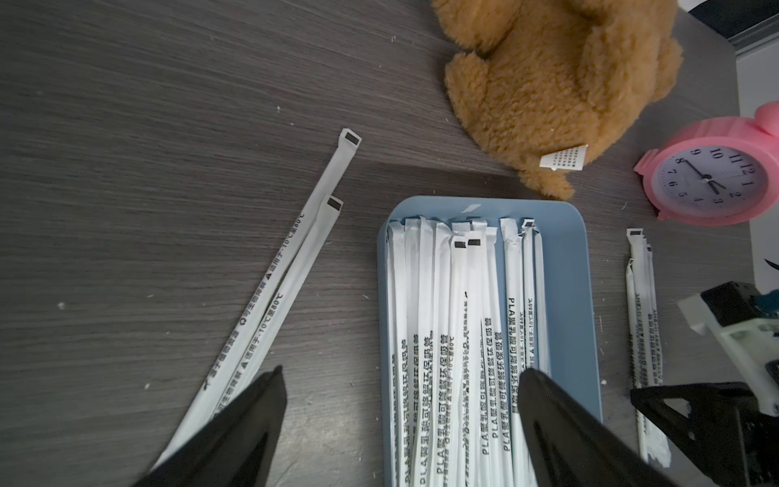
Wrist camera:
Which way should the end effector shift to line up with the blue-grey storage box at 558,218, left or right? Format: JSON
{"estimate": "right"}
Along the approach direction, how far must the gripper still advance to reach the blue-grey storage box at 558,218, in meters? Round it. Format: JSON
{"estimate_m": 0.16}
